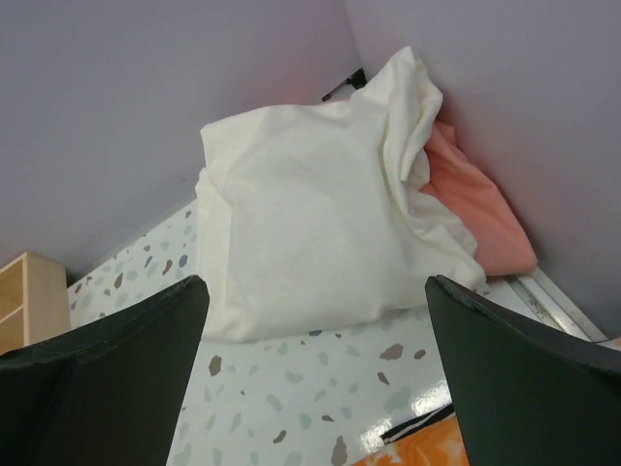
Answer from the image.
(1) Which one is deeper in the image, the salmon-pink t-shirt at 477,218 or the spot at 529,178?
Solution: the salmon-pink t-shirt at 477,218
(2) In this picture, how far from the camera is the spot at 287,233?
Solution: 33.9 cm
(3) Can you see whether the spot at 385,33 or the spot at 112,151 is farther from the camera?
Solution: the spot at 112,151
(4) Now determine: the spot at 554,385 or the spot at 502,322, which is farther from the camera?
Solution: the spot at 502,322
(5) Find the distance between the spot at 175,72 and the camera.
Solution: 39.3 cm
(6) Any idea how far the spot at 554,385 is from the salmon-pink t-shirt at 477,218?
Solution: 28.8 cm
